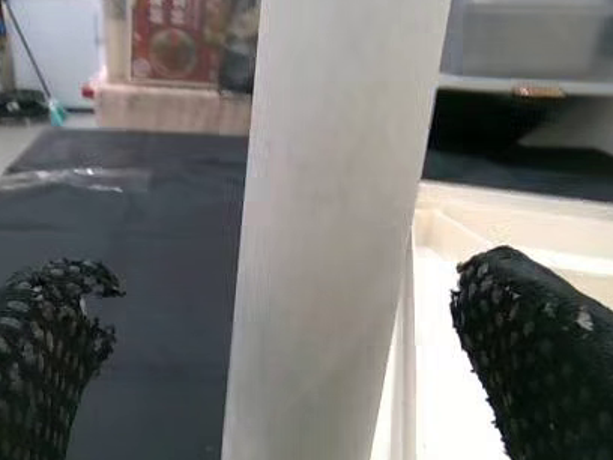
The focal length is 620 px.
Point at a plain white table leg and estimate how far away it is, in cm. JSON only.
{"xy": [320, 233], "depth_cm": 11.1}
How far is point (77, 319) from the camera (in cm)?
9.0
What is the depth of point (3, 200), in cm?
60.1
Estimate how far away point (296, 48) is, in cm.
10.5
